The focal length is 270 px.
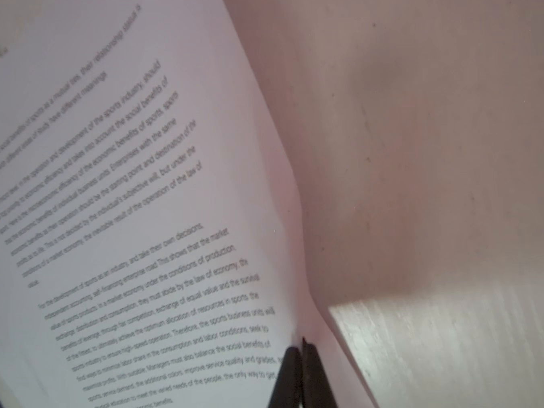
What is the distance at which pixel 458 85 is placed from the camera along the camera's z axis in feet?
0.251

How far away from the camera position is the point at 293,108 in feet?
0.311

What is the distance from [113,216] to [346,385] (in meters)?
0.124

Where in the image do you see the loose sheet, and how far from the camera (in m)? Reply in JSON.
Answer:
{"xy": [127, 267], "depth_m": 0.136}

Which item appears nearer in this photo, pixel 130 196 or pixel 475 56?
pixel 475 56

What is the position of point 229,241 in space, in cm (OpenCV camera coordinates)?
(-1.7, 1.4, 11.4)

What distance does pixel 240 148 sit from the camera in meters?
0.104

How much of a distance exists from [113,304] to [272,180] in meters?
0.106

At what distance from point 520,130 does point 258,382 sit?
135 millimetres

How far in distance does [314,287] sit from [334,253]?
0.052ft

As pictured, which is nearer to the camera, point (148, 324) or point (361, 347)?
point (361, 347)

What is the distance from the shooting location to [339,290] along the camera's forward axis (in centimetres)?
10.2

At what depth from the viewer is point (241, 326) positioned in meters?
0.121

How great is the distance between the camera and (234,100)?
0.101 meters

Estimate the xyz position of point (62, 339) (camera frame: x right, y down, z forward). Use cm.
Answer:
(-11.7, 7.2, 16.5)

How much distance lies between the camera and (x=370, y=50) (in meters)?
0.083

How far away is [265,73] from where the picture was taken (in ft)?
0.315

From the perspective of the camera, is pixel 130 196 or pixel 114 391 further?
pixel 114 391
